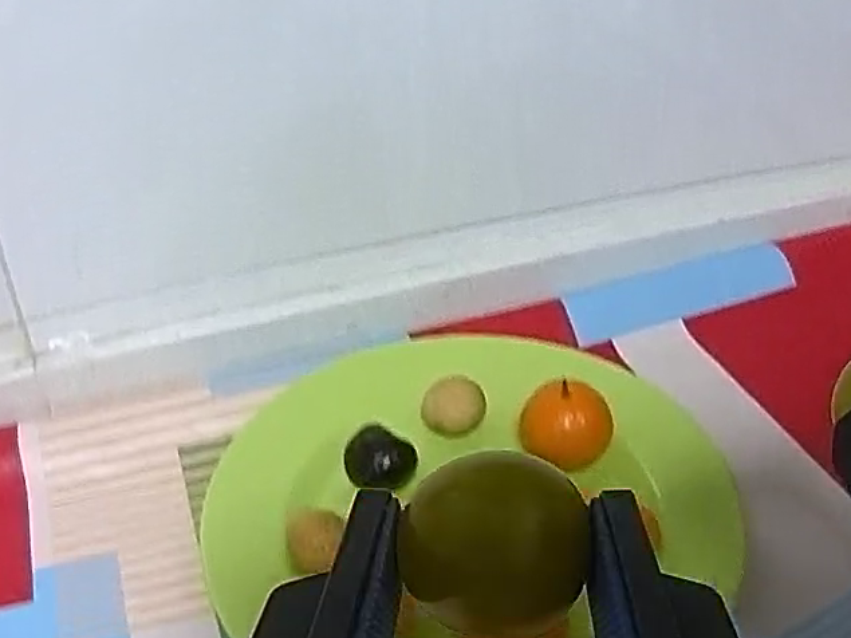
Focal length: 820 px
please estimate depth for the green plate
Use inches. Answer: 13.6
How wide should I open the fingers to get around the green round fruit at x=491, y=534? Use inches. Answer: 1.0
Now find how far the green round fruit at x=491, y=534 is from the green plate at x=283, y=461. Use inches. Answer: 10.1
